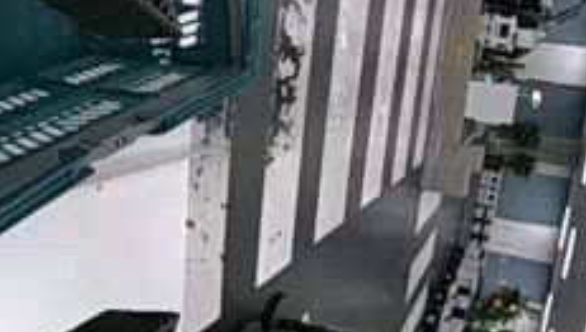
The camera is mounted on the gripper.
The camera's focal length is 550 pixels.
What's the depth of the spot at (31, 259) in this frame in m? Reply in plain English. The spot at (31, 259) lies at roughly 0.49m from the camera.
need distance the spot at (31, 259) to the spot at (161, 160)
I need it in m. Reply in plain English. The Euclidean distance from the spot at (31, 259) to the spot at (161, 160) measures 0.16m.
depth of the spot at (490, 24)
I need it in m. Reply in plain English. Along the camera's viewing axis, the spot at (490, 24) is 8.49m out.
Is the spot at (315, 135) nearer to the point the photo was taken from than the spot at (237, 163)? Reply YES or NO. NO
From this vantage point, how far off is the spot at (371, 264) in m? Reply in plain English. The camera is separated from the spot at (371, 264) by 4.93m.
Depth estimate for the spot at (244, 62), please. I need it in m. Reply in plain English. Looking through the camera, the spot at (244, 62) is about 0.44m away.
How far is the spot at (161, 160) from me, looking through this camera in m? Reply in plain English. Relative to the camera, the spot at (161, 160) sits at a depth of 0.60m.
